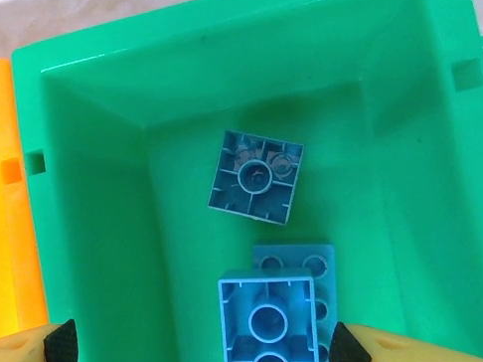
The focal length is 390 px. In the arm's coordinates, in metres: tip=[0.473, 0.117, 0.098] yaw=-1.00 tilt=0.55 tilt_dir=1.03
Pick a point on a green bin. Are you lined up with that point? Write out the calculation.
Green bin: pixel (101, 202)
Going straight down, the gripper lands at: (232, 305)
Error right in the image ≈ -0.042 m
Error up in the image ≈ 0.036 m
Image right, in the arm's axes = (cos(yaw), sin(yaw)) = (cos(-1.00), sin(-1.00)) = (0.540, -0.841)
Image up, in the arm's axes = (-sin(yaw), cos(yaw)) = (0.841, 0.540)
Move = error right × image right + error up × image up = -0.042 × (0.540, -0.841) + 0.036 × (0.841, 0.540) = (0.008, 0.055) m
New position = tip + move = (0.473, 0.117) + (0.008, 0.055) = (0.481, 0.172) m
Distance to move = √(0.008² + 0.055²) = 0.056 m
Lined up (within 0.02 m)? 0.056 ≥ 0.02, so no
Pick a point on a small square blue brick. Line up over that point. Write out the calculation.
Small square blue brick: pixel (254, 178)
Going straight down, the gripper lands at: (232, 305)
Error right in the image ≈ 0.005 m
Error up in the image ≈ 0.044 m
Image right, in the arm's axes = (cos(yaw), sin(yaw)) = (cos(-1.00), sin(-1.00)) = (0.540, -0.841)
Image up, in the arm's axes = (-sin(yaw), cos(yaw)) = (0.841, 0.540)
Move = error right × image right + error up × image up = 0.005 × (0.540, -0.841) + 0.044 × (0.841, 0.540) = (0.040, 0.020) m
New position = tip + move = (0.473, 0.117) + (0.040, 0.020) = (0.513, 0.137) m
Distance to move = √(0.040² + 0.020²) = 0.045 m
Lined up to begin with (within 0.02 m)? 0.045 ≥ 0.02, so no
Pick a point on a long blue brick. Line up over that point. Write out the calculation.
Long blue brick: pixel (268, 350)
Going straight down, the gripper lands at: (232, 305)
Error right in the image ≈ 0.012 m
Error up in the image ≈ -0.014 m
Image right, in the arm's axes = (cos(yaw), sin(yaw)) = (cos(-1.00), sin(-1.00)) = (0.540, -0.841)
Image up, in the arm's axes = (-sin(yaw), cos(yaw)) = (0.841, 0.540)
Move = error right × image right + error up × image up = 0.012 × (0.540, -0.841) + (-0.014) × (0.841, 0.540) = (-0.005, -0.018) m
New position = tip + move = (0.473, 0.117) + (-0.005, -0.018) = (0.468, 0.099) m
Distance to move = √((-0.005)² + (-0.018)²) = 0.019 m
Lined up to begin with (within 0.02 m)? 0.019 < 0.02, so yes
